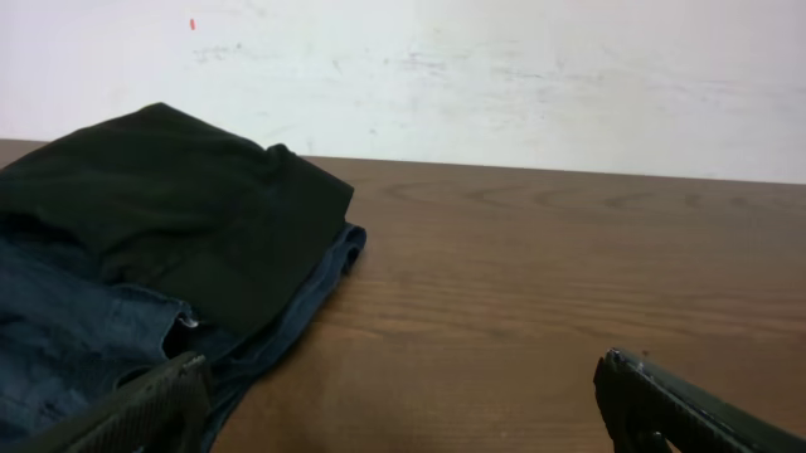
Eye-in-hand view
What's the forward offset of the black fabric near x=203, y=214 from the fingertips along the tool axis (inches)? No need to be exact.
7 in.

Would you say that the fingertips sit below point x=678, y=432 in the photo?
No.

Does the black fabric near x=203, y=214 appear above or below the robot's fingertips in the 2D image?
Above.

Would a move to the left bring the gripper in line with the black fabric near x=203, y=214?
Yes.

